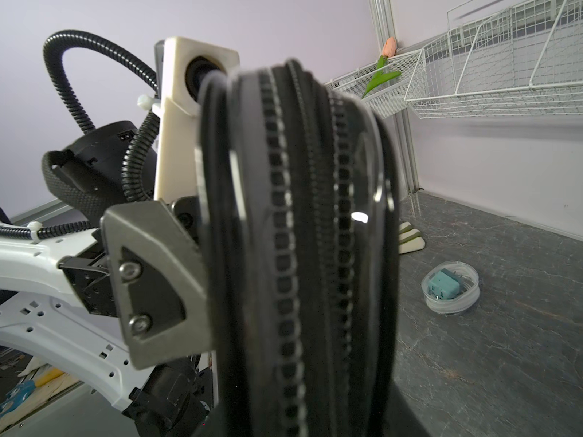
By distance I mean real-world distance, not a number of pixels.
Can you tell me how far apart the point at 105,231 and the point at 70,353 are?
330 mm

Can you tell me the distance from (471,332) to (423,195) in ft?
1.506

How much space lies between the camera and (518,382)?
0.308 m

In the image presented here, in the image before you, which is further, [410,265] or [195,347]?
[410,265]

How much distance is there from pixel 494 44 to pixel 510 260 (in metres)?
0.385

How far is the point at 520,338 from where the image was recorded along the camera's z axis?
0.345m

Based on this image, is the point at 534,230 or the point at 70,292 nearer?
the point at 70,292

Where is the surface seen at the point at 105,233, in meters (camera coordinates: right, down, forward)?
(-0.067, 0.005, 0.094)

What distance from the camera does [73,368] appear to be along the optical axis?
0.318 metres

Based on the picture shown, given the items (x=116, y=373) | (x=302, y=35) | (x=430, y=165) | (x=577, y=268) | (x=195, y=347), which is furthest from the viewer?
(x=430, y=165)

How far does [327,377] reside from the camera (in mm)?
51

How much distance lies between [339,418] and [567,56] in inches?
22.94

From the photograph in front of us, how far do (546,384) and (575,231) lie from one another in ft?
1.054

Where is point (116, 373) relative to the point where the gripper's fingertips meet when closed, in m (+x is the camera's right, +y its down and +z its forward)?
(-0.232, 0.138, 0.242)

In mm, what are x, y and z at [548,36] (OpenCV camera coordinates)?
(413, -273, 357)

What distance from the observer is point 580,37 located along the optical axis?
1.065 feet

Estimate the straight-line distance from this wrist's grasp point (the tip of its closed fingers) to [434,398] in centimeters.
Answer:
35.8

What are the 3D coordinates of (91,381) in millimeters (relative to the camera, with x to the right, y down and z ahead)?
(-247, 188, 328)

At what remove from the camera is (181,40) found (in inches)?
3.82

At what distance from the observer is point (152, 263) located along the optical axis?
0.303ft

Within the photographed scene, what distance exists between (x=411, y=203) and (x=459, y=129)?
0.232m

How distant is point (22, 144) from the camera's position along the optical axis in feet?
1.677

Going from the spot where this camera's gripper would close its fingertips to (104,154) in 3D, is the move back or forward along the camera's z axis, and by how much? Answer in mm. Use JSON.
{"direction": "forward", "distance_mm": 75}

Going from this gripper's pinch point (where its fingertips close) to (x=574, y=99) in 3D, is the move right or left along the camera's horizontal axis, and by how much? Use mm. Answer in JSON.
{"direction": "right", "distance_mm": 343}

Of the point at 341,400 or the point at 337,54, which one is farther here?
the point at 337,54

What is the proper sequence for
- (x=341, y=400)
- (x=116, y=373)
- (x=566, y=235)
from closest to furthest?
(x=341, y=400), (x=116, y=373), (x=566, y=235)

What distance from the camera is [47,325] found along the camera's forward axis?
1.001ft
